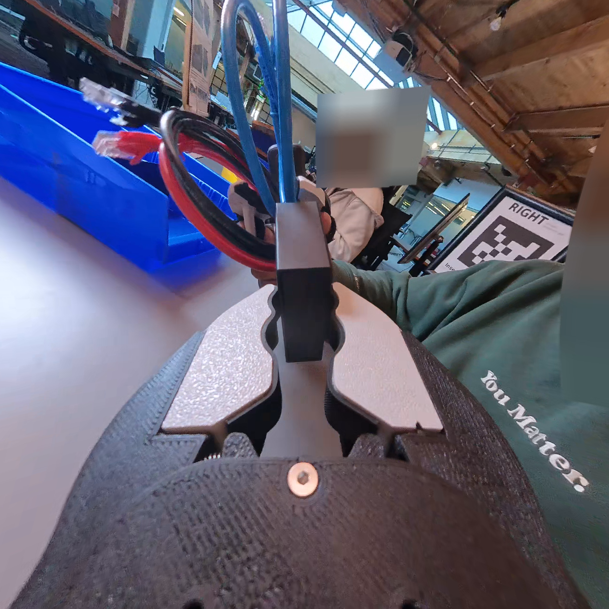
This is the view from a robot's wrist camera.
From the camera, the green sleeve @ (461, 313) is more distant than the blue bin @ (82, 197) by 9.0 cm.
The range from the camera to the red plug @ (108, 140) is 14.0 cm.
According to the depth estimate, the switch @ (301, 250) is 11.2 cm from the camera.
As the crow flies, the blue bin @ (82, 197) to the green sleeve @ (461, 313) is 50.6 cm.
